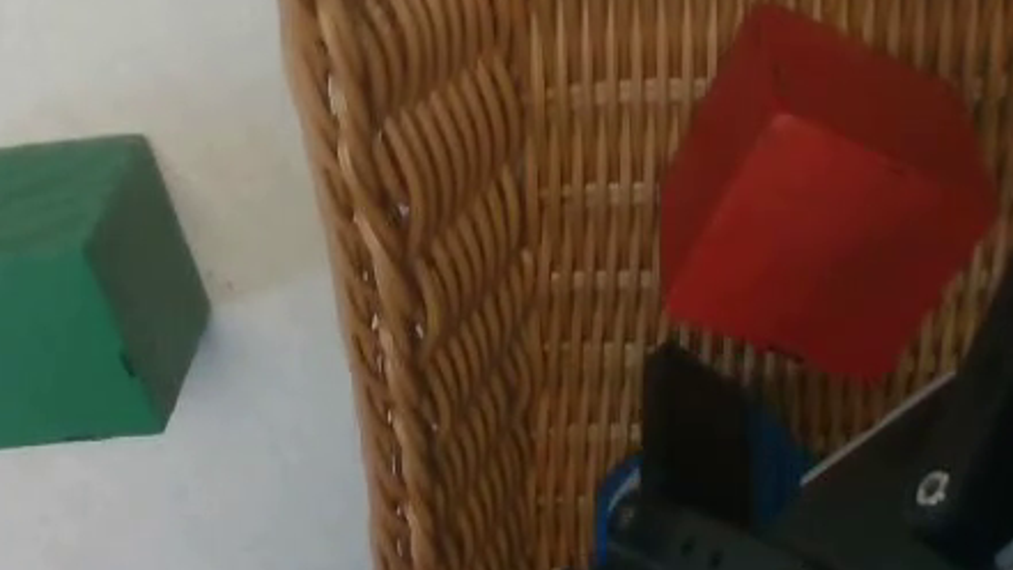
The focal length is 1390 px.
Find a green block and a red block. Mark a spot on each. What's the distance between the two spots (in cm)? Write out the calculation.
Green block: pixel (58, 290), depth ≈ 29.2 cm
Red block: pixel (818, 194), depth ≈ 26.2 cm
Difference across the image ≈ 15.6 cm
Depth difference = 29.2 - 26.2 = 3.0 cm
Total distance = √(difference across the image² + depth difference²) = √(15.6² + 3.0²) = 15.9 cm
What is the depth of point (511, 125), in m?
0.306
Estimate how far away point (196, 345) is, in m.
0.344
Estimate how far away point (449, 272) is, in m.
0.296
